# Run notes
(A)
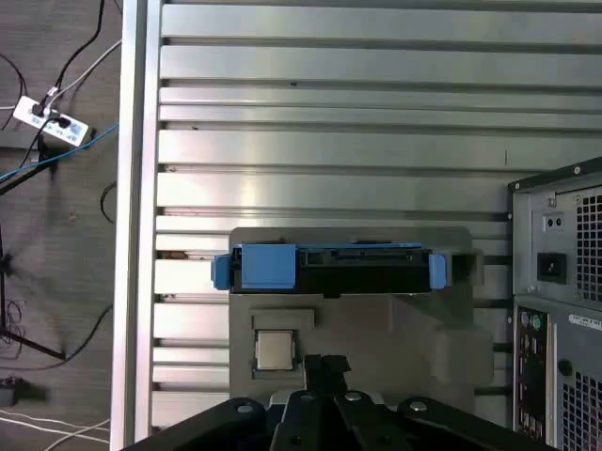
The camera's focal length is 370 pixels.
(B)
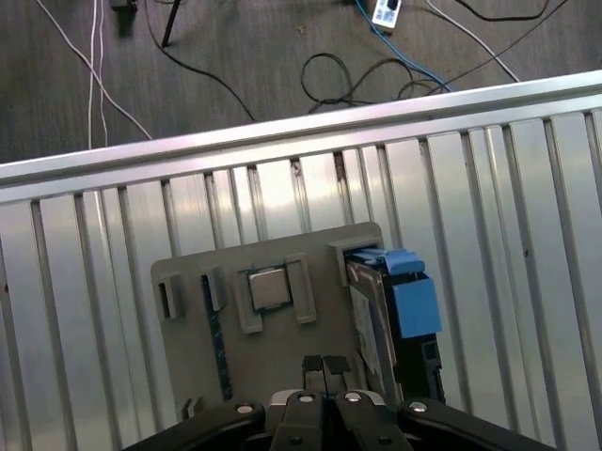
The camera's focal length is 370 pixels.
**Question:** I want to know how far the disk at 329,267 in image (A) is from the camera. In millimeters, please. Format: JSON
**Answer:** {"result_mm": 185}

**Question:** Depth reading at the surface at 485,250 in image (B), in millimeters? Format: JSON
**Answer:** {"result_mm": 345}

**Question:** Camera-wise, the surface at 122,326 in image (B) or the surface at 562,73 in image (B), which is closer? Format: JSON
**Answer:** {"result": "surface at 122,326 in image (B)"}

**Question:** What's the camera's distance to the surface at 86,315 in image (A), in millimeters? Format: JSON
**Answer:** {"result_mm": 1178}

